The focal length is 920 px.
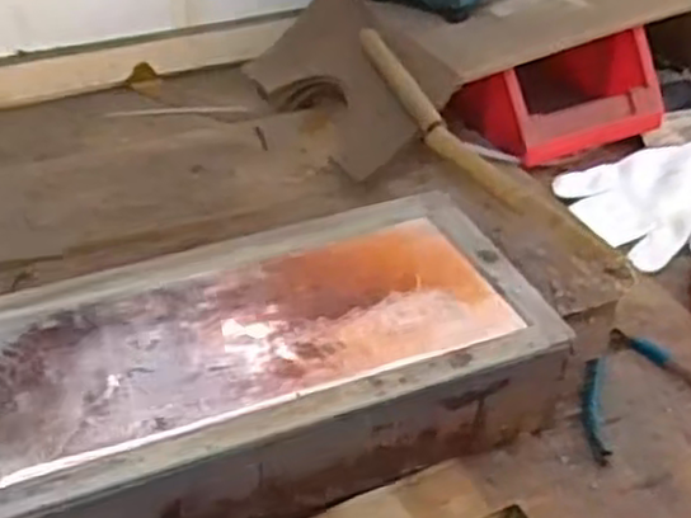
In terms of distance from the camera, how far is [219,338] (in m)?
0.507

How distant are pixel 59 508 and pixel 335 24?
0.574 metres

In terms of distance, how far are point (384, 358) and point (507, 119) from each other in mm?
387

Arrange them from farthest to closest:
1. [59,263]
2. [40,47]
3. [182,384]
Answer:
[40,47]
[59,263]
[182,384]

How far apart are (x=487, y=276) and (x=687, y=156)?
1.203 ft

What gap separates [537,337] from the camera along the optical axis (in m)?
0.514

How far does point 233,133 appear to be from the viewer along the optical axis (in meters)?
0.867

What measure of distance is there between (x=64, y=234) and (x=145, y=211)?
0.068 metres

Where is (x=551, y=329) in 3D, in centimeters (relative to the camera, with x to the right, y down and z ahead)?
(11.7, 4.0, 52.0)

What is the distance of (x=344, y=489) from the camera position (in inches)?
19.49

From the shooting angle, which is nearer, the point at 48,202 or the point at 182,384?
the point at 182,384

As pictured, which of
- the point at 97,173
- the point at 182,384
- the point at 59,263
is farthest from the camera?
the point at 97,173

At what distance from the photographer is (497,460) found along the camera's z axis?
0.551m

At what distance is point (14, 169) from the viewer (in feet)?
2.636

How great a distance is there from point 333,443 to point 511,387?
11.0 cm

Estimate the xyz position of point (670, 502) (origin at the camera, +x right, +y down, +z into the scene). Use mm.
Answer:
(189, 142, 530)

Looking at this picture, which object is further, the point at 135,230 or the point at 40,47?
the point at 40,47

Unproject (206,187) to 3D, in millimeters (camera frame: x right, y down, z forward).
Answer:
(-119, -61, 792)

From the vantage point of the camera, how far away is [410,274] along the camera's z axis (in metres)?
0.559

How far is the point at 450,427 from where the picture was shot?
0.507 metres

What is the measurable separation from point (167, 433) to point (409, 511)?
14.6 cm

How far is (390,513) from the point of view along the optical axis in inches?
20.07

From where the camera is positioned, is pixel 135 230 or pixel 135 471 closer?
pixel 135 471
